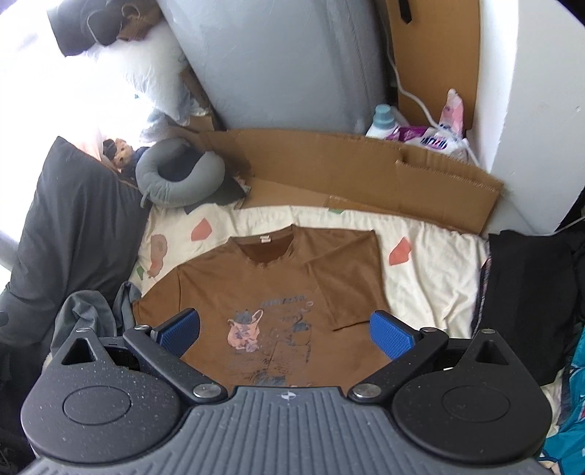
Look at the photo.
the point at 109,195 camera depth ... 71 centimeters
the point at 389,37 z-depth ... 57 centimeters
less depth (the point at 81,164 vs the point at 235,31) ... the point at 235,31
